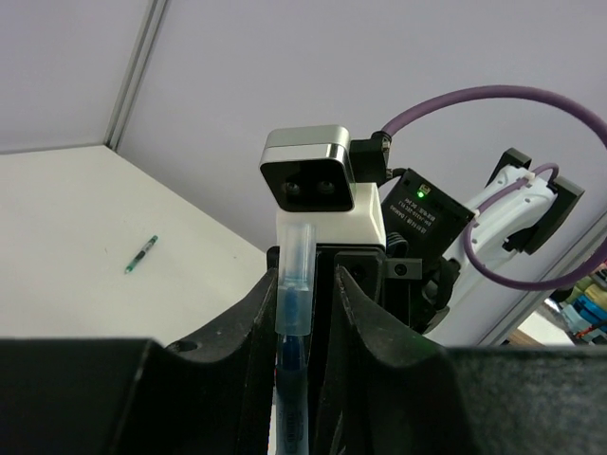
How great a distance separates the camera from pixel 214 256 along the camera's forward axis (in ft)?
2.429

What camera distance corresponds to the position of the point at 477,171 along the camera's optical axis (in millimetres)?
745

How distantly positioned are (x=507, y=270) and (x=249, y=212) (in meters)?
0.593

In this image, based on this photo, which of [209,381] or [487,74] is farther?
[487,74]

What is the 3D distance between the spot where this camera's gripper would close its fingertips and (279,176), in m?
0.056

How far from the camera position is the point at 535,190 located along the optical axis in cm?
40.3

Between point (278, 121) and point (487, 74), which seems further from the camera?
point (278, 121)

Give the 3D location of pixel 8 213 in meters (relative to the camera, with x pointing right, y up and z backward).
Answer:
(-0.452, 0.023, -0.553)

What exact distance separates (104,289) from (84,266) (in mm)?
52

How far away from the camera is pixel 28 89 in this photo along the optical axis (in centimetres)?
66.0

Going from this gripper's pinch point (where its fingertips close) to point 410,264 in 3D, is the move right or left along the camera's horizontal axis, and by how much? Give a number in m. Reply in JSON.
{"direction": "right", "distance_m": 0.053}

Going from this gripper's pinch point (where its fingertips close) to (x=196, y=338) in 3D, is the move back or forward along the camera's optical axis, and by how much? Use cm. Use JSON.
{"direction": "back", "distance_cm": 6.8}

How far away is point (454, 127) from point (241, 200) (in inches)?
19.66

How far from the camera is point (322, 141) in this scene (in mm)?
172

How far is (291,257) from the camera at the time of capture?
134 mm

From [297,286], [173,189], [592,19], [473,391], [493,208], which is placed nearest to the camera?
[473,391]

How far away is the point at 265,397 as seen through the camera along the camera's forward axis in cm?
10.2

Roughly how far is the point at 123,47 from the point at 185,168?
0.287 meters

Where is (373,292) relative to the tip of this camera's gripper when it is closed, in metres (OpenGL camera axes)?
(0.031, -0.011, -0.021)

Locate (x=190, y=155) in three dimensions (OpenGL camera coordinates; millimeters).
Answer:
(-288, 177, -900)

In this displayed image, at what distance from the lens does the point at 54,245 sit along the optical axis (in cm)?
54.8

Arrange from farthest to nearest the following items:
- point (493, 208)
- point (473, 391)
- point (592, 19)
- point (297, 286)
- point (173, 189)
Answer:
point (173, 189)
point (592, 19)
point (493, 208)
point (297, 286)
point (473, 391)

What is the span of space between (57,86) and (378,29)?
63.2cm

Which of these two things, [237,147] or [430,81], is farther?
[237,147]

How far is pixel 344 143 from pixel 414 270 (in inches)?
2.87

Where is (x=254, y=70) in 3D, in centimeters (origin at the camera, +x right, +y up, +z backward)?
(-11.7, 34.3, -80.3)

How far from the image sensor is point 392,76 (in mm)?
736
